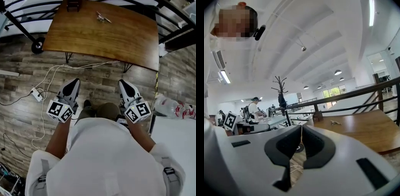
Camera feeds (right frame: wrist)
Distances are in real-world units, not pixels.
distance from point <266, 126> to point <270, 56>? 11.9 ft
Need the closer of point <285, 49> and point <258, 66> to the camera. Point <285, 49>
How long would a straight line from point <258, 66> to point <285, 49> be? 6.2 ft
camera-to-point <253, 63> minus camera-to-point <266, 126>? 6.5 ft
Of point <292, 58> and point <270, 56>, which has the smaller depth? Point <270, 56>
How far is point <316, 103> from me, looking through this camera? 3.5 ft
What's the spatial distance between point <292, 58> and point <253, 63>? 7.7 ft
